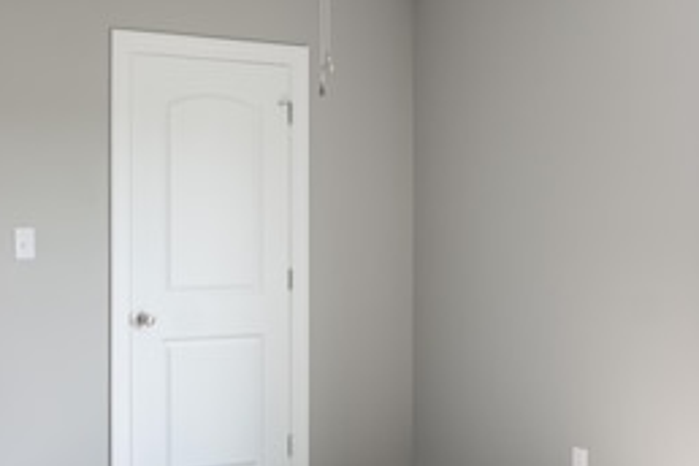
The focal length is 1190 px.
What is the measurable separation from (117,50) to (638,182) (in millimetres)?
2118

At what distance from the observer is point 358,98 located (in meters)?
5.41

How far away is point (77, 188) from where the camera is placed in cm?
473

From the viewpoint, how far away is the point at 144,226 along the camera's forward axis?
489 centimetres

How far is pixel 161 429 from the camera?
4918mm

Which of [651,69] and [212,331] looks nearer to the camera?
[651,69]

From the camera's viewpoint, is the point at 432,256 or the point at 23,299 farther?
the point at 432,256

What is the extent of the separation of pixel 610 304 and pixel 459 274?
0.97 metres

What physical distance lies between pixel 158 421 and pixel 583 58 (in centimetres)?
225

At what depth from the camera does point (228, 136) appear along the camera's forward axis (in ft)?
16.7

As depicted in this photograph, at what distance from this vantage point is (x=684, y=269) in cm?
413

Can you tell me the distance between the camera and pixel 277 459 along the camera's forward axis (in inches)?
204

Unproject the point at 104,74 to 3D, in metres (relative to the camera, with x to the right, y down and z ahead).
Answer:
(-0.99, -0.64, 4.79)

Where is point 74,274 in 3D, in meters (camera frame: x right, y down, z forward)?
(-1.09, 0.17, 4.72)

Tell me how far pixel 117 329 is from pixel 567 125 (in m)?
1.96

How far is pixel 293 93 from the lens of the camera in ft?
17.2

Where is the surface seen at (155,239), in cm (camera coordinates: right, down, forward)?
(-80, 3, 492)

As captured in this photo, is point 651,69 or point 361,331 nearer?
point 651,69

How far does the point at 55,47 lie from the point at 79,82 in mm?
167

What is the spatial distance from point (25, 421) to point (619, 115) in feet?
8.35

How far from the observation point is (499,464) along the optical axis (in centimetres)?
500
